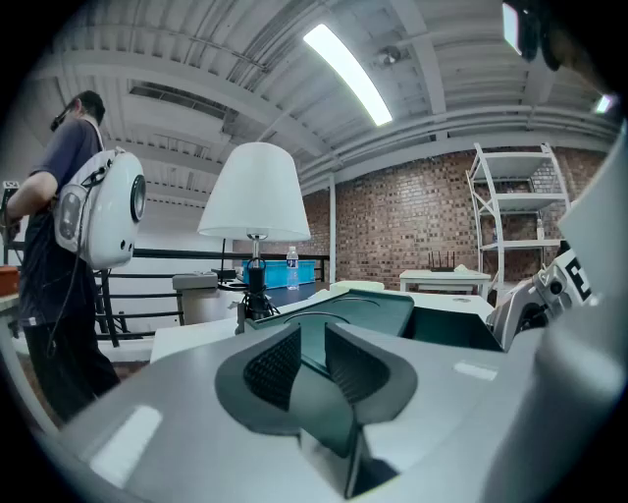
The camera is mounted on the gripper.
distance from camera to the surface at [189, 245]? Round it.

12 feet.

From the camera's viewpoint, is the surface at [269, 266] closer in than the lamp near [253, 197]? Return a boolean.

False

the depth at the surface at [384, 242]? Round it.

7 feet.

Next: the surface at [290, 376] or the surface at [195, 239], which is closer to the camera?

The surface at [290, 376].

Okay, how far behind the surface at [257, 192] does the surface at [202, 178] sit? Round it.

10 feet.

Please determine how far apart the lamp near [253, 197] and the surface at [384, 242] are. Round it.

7 feet.

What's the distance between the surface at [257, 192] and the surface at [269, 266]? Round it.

2 feet.

